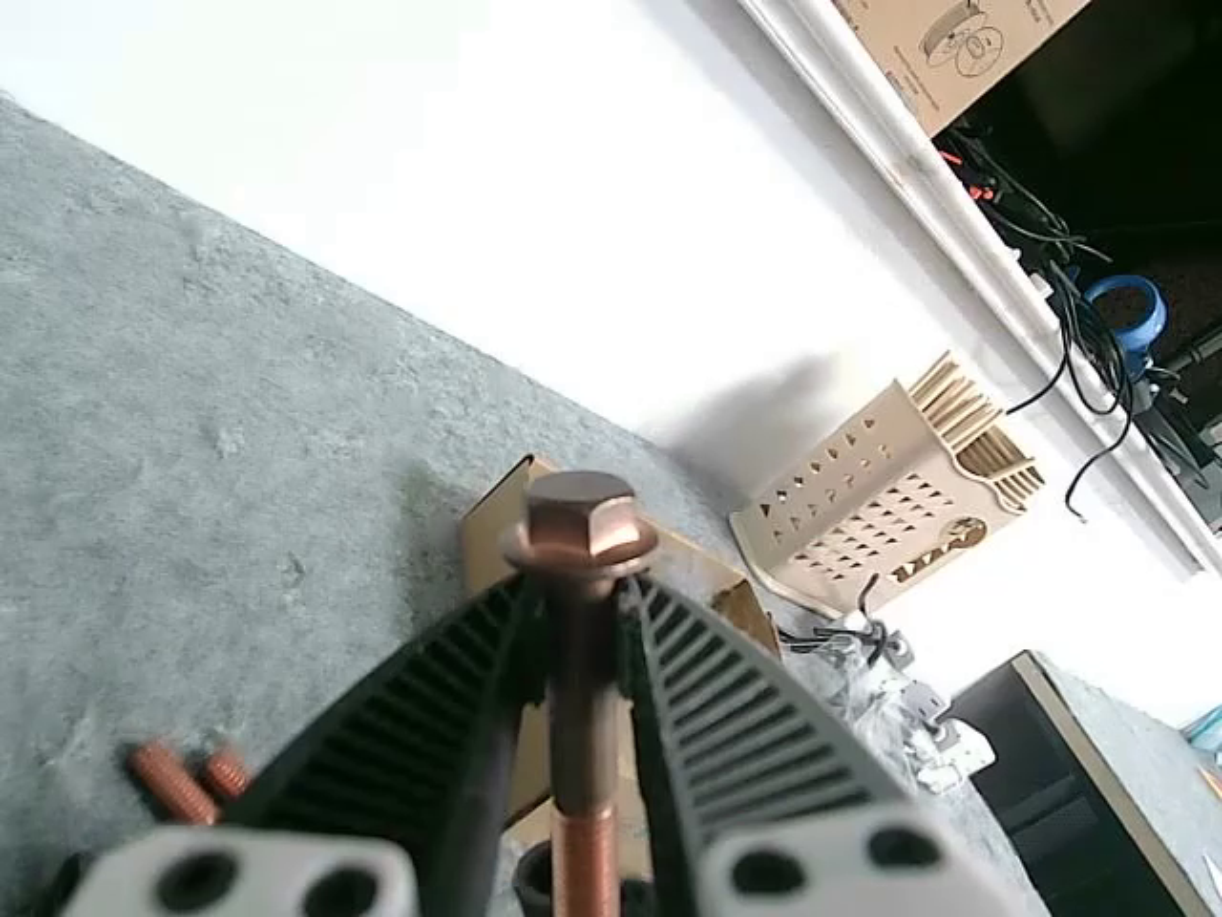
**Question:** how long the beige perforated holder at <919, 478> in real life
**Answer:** 19.9cm.

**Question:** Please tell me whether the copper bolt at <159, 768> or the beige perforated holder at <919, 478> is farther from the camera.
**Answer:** The beige perforated holder.

